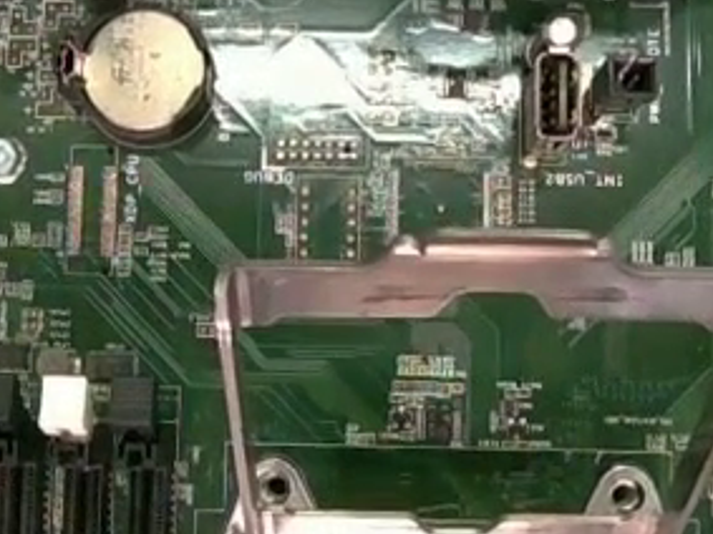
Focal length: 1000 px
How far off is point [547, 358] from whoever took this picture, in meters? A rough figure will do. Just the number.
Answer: 0.16
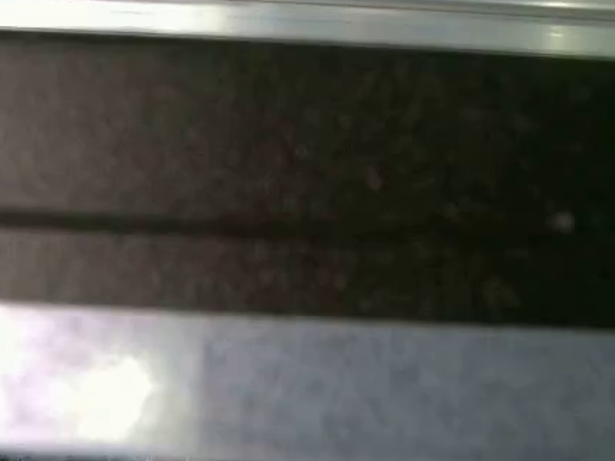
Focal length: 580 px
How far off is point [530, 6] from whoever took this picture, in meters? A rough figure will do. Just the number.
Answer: 0.20
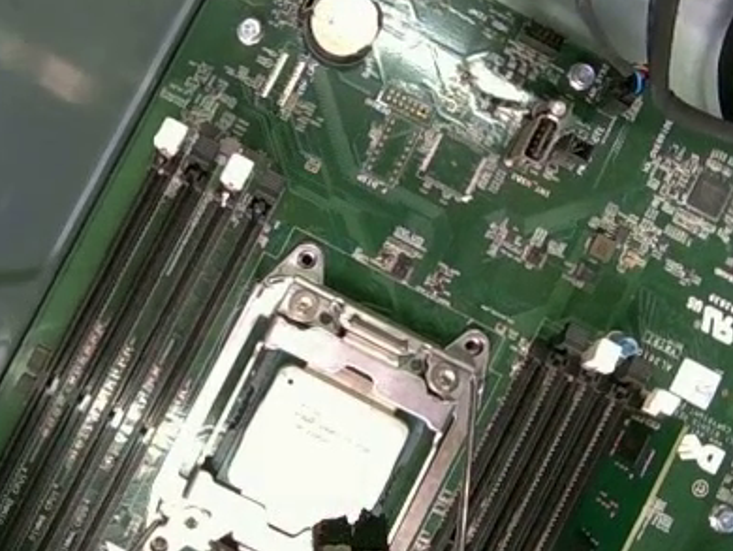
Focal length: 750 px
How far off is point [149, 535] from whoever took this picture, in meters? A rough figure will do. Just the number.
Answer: 0.22
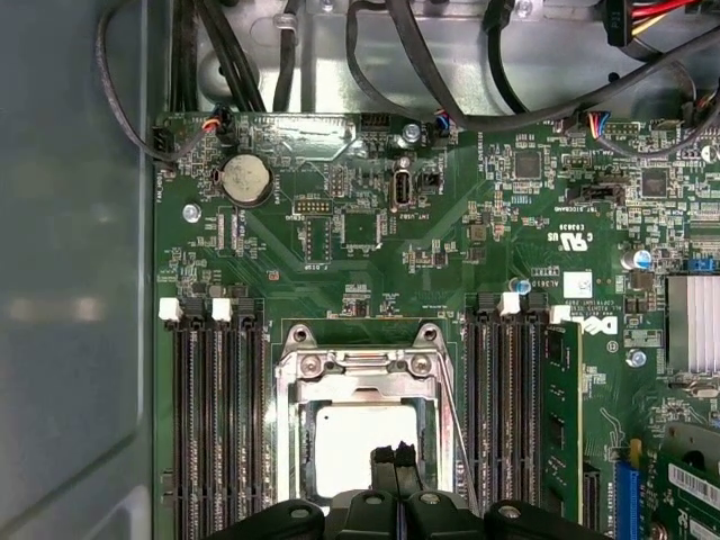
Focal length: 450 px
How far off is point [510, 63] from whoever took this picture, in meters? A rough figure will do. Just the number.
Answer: 0.21
